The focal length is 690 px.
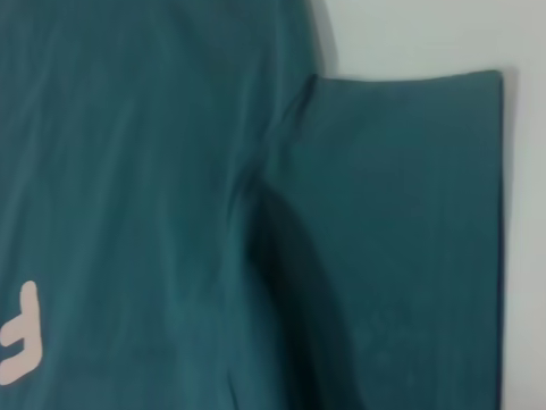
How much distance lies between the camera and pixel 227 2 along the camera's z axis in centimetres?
34.2

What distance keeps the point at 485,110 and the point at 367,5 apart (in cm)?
7.8

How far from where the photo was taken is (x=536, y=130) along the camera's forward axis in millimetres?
240

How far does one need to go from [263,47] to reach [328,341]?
14.1 cm

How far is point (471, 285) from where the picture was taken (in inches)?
9.25

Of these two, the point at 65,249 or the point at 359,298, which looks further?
the point at 65,249

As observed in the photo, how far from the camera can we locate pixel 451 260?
0.241 meters

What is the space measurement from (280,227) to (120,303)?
9.1cm

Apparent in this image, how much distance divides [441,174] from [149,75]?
0.567 ft

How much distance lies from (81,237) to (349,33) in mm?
167

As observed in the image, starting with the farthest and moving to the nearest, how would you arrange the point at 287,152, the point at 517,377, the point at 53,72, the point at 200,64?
the point at 53,72
the point at 200,64
the point at 287,152
the point at 517,377

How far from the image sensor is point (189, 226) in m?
0.311

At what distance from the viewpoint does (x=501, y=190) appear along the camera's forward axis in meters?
0.241

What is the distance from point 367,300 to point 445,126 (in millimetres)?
71

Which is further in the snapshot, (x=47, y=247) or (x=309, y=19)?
(x=47, y=247)

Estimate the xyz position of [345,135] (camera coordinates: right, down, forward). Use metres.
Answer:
(0.030, -0.028, 0.281)

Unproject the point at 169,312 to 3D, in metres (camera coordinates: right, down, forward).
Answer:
(-0.045, 0.047, 0.303)

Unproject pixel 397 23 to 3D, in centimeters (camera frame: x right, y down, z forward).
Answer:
(5.2, -7.5, 28.4)

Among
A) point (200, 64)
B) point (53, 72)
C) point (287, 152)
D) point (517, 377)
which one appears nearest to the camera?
point (517, 377)

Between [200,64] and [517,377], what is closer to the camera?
[517,377]

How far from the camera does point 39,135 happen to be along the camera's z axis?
395mm

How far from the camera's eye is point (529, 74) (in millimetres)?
247

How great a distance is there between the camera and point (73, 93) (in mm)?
389
